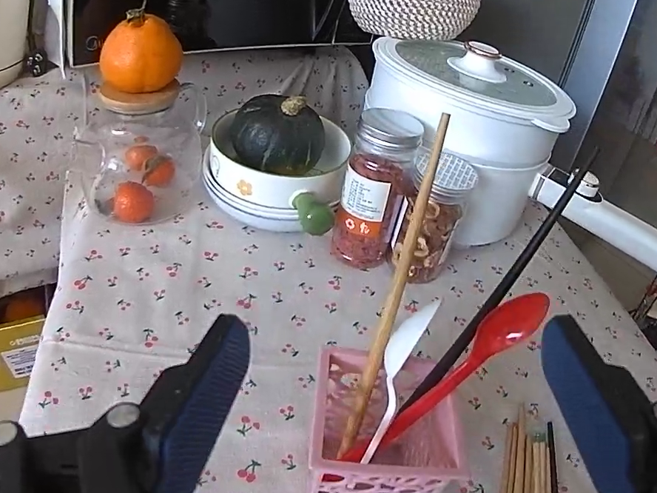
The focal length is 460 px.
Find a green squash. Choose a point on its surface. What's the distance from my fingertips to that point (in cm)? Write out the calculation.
Where the fingertips would meet: at (392, 321), depth ≈ 13.1 cm
Green squash: at (275, 132), depth ≈ 42.4 cm
Forward = object depth - fingertip depth = 42.4 - 13.1 = 29.3 cm
Right of the fingertips ≈ -11.3 cm
Down from the fingertips ≈ -10.2 cm
Total distance = √(forward² + right² + down²) = √(29.3² + (-11.3)² + (-10.2)²) = 33.0 cm
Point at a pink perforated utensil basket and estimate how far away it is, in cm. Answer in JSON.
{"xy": [407, 474], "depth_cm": 18.2}
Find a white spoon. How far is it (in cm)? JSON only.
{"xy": [403, 340], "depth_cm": 22.2}
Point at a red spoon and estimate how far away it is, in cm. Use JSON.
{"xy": [514, 320], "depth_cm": 21.9}
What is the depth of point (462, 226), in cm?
46.7
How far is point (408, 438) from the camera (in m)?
0.275
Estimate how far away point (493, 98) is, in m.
0.408
